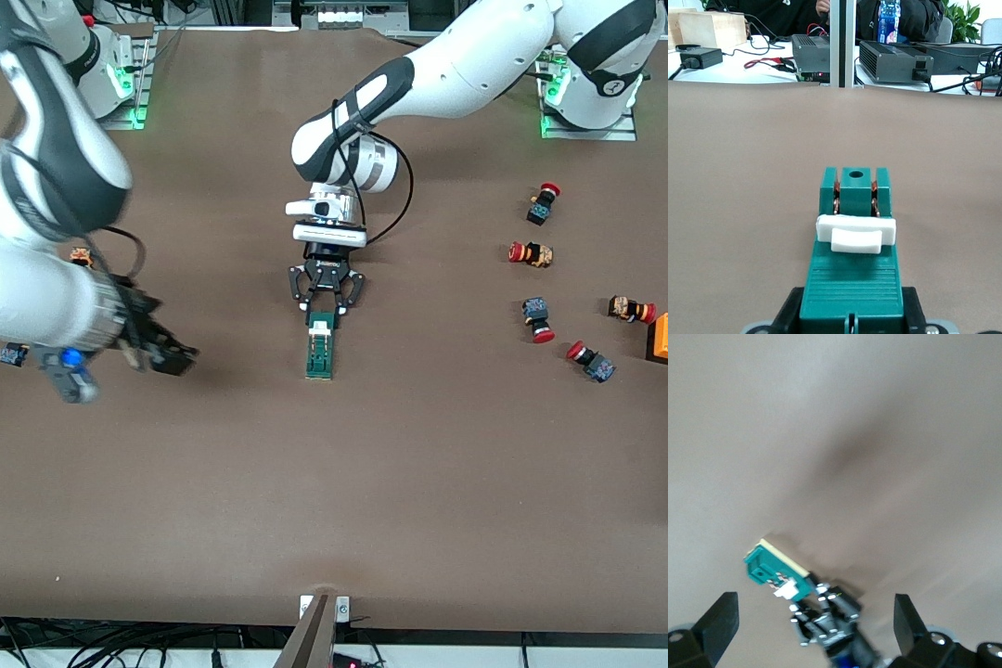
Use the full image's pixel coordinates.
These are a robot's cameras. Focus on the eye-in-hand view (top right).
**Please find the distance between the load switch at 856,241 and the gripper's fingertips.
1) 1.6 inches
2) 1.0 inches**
1)

